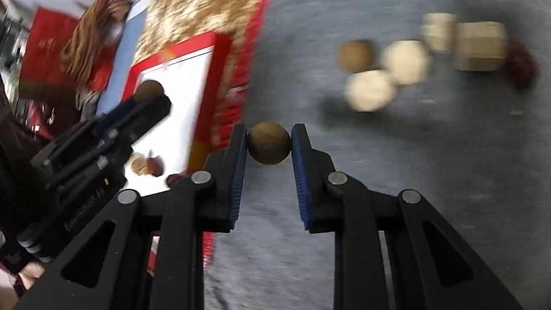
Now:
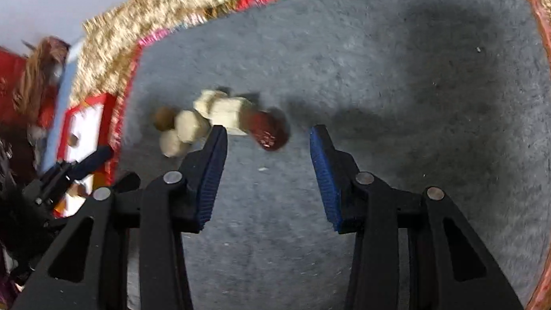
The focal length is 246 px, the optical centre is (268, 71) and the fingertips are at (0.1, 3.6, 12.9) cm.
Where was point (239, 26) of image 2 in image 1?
out of view
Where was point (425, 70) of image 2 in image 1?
out of view
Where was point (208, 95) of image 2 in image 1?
[444, 19]
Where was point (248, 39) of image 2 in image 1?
out of view
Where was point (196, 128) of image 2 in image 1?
[425, 64]
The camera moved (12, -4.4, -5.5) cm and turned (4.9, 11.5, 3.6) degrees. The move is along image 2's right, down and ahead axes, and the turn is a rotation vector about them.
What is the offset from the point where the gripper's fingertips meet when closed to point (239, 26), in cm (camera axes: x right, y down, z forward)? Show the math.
In image 1: out of view, so can't triangulate
Depth ≈ 20.9 cm
Right of the camera = (x - centre x) * depth / focal length = (239 - 268) * 20.9 / 246 = -2.5 cm
Down from the camera = (y - centre y) * depth / focal length = (26 - 71) * 20.9 / 246 = -3.8 cm
Offset = (right, down, depth) - fingertips = (-2.5, -3.8, 20.9) - (0.1, 3.6, 12.9) = (-2.6, -7.4, 8.0) cm
Would closing now pinch that exact spot? no
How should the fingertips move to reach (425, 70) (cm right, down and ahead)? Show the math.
In image 1: out of view, so can't triangulate
Depth ≈ 12.1 cm
Right of the camera ≈ 9.1 cm
Down from the camera ≈ -0.1 cm
Offset = (right, down, depth) - fingertips = (9.1, -0.1, 12.1) - (0.1, 3.6, 12.9) = (9.0, -3.7, -0.8) cm
Would closing now pinch that exact spot? no
